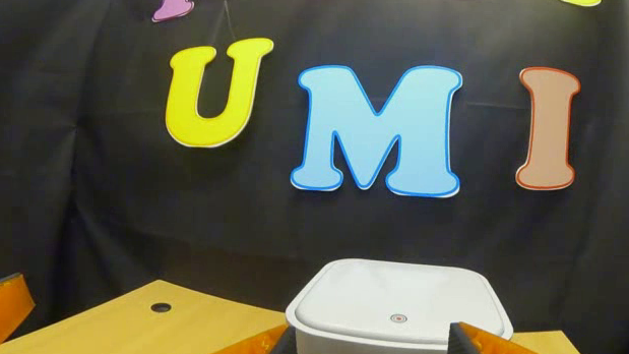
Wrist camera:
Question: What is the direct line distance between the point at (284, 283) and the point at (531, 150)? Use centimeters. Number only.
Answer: 65.4

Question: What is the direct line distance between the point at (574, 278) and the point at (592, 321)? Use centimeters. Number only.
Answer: 16.4

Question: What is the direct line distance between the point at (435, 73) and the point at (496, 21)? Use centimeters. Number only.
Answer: 22.5

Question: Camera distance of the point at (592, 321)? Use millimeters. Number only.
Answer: 495

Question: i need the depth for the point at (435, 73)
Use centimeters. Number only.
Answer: 58.6

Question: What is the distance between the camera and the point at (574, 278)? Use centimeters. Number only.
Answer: 53.7

